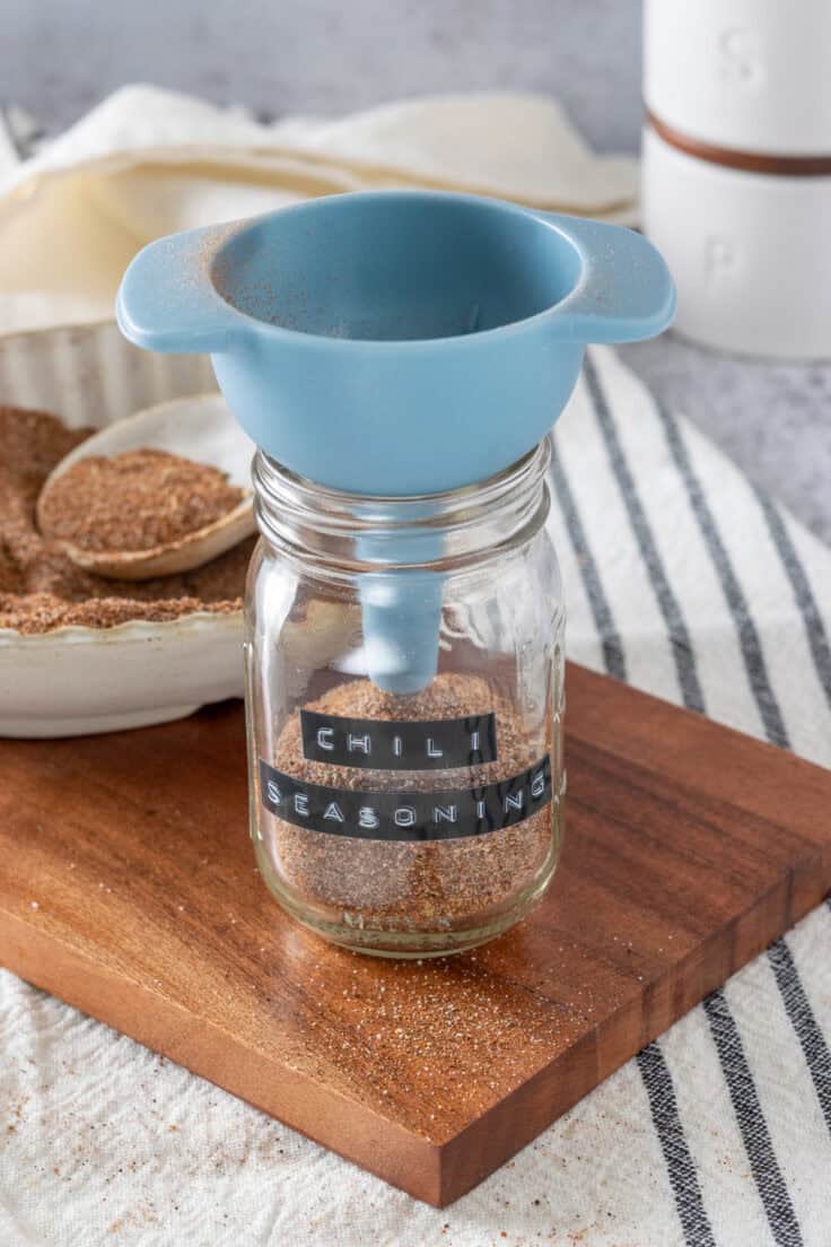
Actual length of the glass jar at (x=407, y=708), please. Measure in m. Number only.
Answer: 0.119
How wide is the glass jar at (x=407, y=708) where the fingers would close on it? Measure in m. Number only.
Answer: 0.081
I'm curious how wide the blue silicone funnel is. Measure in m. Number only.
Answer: 0.130
